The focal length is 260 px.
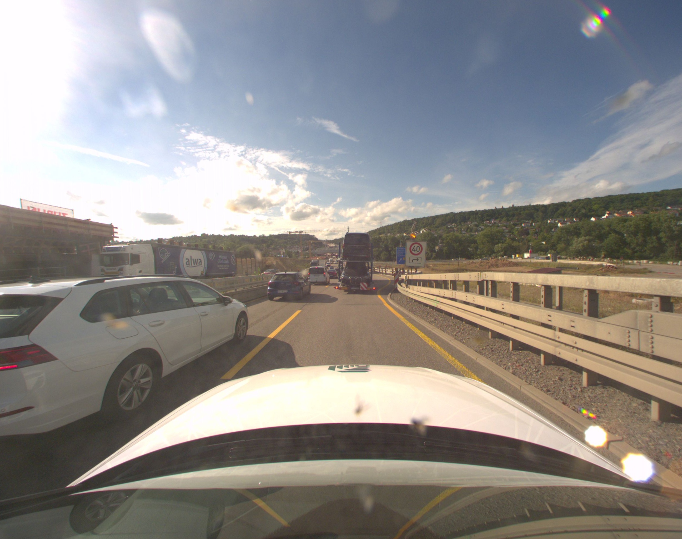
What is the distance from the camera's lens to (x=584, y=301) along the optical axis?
9.80ft

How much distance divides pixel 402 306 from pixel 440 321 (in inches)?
124

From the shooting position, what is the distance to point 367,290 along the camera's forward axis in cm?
1552

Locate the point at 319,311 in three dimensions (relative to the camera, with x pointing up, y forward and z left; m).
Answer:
(-1.60, 9.48, 0.98)

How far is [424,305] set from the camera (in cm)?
969

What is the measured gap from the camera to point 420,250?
1575 centimetres

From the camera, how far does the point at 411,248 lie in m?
16.0

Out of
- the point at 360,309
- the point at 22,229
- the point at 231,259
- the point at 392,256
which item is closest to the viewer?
the point at 360,309

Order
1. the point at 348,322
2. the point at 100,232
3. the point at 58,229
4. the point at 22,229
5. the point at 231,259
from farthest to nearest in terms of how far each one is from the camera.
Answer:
the point at 231,259
the point at 100,232
the point at 58,229
the point at 22,229
the point at 348,322

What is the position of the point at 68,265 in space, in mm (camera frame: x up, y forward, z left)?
(206, 23249, 25252)

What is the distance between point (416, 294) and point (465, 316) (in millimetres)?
3603

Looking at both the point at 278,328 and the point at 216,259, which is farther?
the point at 216,259

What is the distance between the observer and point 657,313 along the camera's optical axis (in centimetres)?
219

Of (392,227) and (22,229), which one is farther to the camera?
(22,229)

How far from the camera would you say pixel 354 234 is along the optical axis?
52.8 feet

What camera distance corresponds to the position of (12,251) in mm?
19377

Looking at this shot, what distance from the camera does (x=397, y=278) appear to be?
52.9ft

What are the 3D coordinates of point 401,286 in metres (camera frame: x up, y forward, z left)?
(-0.97, 13.63, -2.97)

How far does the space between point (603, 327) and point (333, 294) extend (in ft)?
44.3

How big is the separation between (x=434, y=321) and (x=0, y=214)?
27.8 metres

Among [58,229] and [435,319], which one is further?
[58,229]

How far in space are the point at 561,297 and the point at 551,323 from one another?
1.91 metres

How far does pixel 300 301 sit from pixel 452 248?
9172 mm
